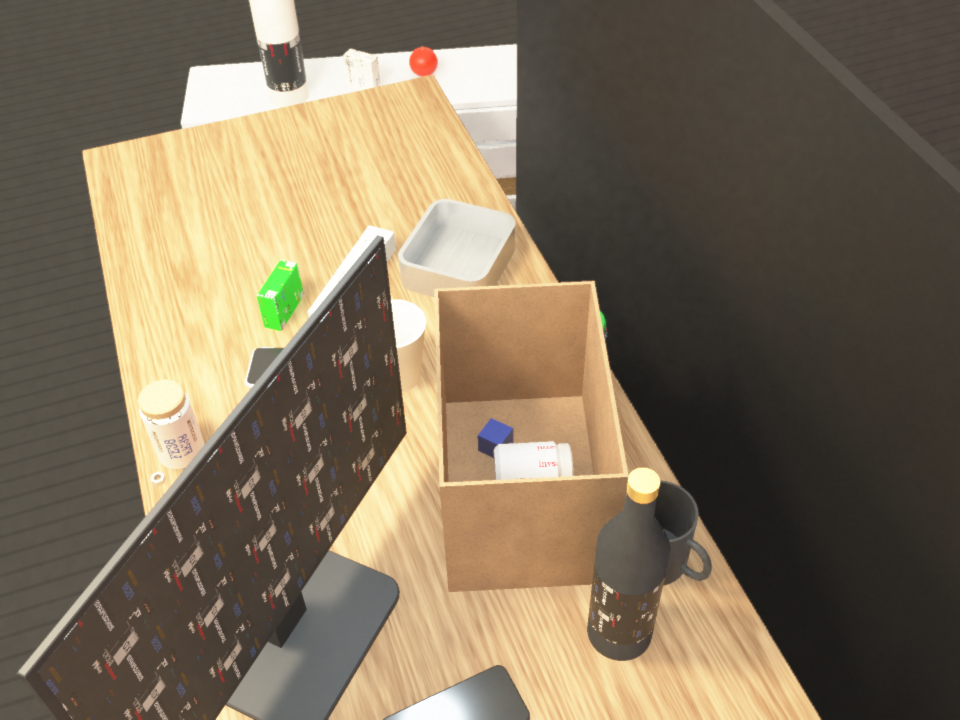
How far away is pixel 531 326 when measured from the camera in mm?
1353

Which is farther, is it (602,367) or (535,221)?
(535,221)

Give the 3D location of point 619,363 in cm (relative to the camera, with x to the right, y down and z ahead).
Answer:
(26.5, 0.7, 198.1)

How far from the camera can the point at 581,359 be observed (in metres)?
1.405

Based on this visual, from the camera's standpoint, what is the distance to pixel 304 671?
1187 millimetres

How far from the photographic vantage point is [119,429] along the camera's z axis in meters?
2.322

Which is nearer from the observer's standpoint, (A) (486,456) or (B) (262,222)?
(A) (486,456)

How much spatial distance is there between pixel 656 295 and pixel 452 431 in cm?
48.9

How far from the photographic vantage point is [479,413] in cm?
144.5

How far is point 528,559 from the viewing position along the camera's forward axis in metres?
1.216

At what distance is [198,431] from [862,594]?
2.922 ft

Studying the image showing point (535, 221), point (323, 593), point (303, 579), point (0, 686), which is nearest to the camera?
point (303, 579)

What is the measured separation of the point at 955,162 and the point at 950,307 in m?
2.115

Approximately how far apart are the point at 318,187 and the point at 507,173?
0.710 m

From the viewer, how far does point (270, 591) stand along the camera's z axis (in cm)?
110.7

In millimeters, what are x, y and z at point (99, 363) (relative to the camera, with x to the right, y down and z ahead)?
(-896, 8, 2458)

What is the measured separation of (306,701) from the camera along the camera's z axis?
3.817 ft
